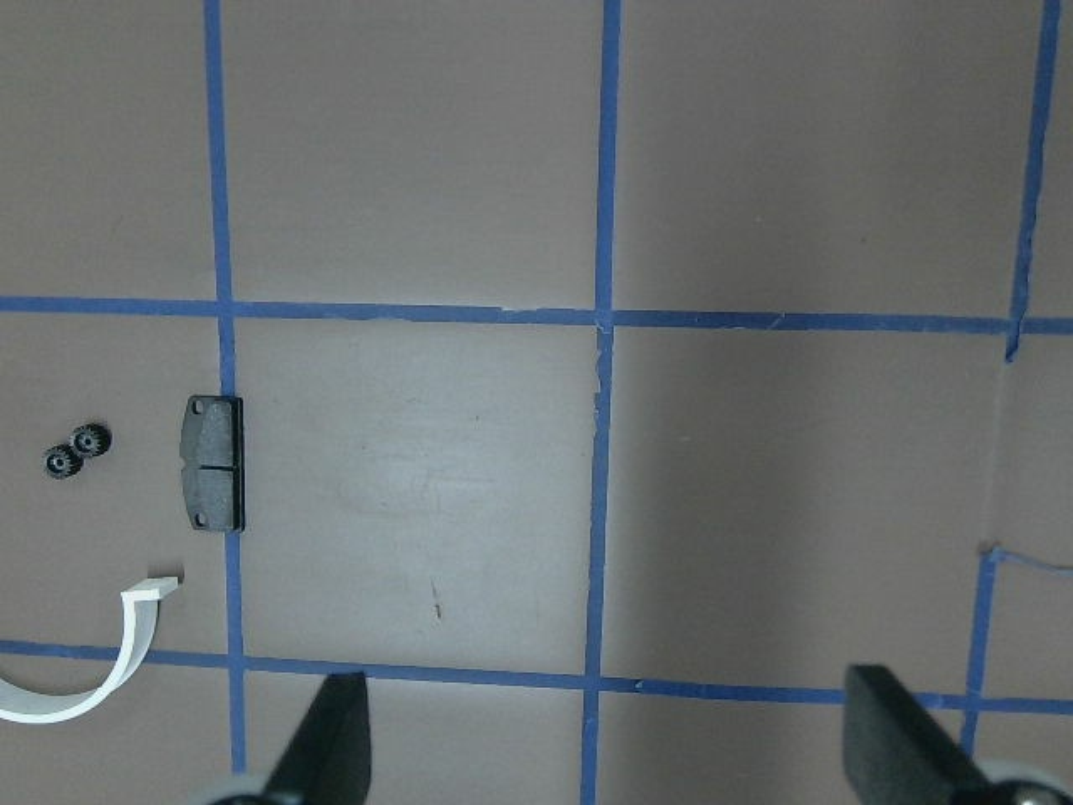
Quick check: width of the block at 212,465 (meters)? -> 0.040 meters
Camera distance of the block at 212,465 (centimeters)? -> 49.7 centimeters
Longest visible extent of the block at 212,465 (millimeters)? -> 88 millimeters
